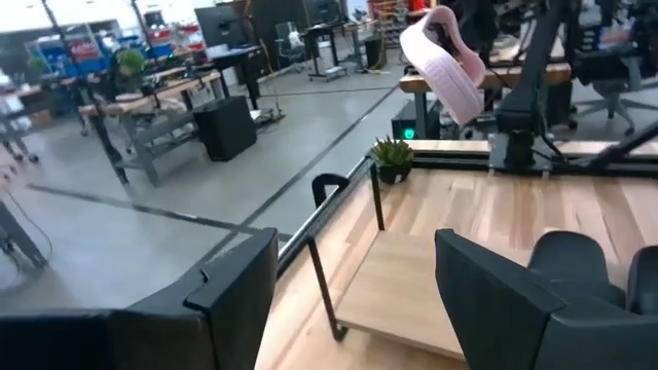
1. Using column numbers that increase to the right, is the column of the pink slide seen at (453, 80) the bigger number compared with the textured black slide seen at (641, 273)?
no
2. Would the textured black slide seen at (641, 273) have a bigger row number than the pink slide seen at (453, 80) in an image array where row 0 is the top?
yes
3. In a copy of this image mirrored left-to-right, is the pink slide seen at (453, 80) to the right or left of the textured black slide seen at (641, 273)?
right
